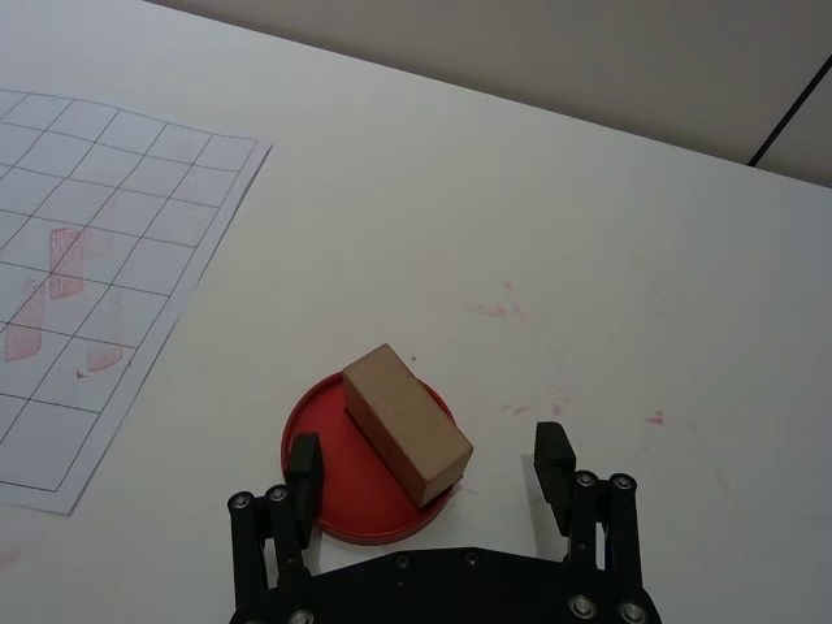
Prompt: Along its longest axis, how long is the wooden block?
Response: 5.2 cm

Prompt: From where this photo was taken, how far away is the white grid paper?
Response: 24.9 cm

